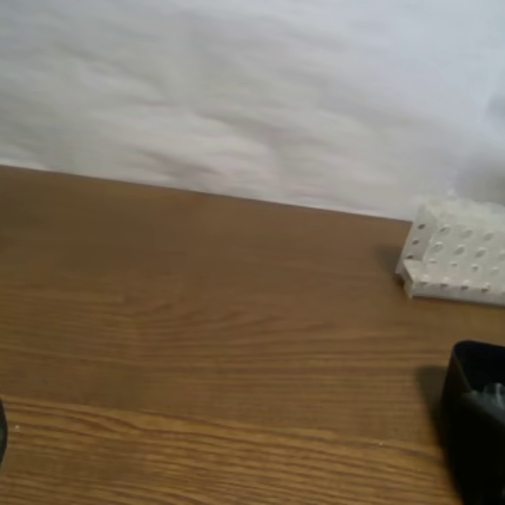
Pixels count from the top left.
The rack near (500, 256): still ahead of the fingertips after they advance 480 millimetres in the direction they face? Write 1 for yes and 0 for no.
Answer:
0
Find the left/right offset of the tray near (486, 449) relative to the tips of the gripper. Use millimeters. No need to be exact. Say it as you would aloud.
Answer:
Right: forty-eight millimetres.
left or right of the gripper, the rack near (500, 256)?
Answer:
Right.
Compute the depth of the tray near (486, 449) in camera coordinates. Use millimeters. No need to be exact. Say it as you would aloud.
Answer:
Eighty-two millimetres.
